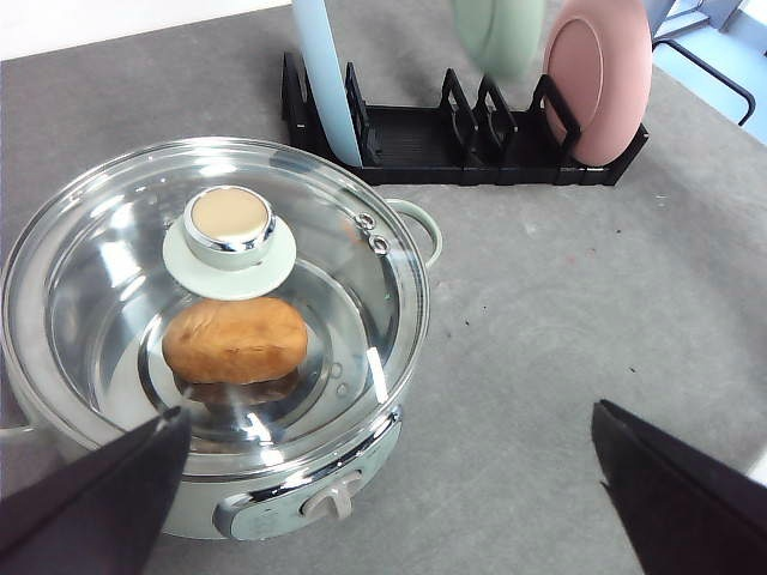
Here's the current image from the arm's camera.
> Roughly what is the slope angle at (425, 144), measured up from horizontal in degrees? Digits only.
1
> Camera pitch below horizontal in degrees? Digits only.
53
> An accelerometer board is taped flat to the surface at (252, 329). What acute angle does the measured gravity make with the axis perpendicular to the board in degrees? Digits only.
21
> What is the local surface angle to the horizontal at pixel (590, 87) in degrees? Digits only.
79
